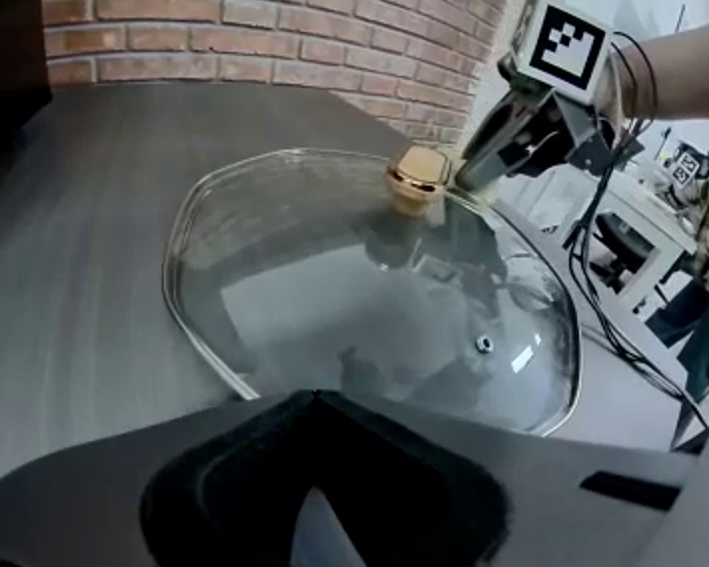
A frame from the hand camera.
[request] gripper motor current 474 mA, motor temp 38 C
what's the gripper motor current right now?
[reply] 474 mA
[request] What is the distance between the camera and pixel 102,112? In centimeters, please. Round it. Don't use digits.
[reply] Twenty-eight centimetres.
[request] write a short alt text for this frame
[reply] A wrist-level view of a clear glass lid on a grey tabletop, with a second gripper near its knob.
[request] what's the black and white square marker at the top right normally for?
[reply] Visual tracking and pose estimation.
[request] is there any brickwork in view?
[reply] Yes, a brick wall.
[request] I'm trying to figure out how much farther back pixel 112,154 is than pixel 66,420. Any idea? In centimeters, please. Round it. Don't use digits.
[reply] Thirteen centimetres.
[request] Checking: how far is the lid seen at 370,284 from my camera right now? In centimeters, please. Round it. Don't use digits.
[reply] Nineteen centimetres.
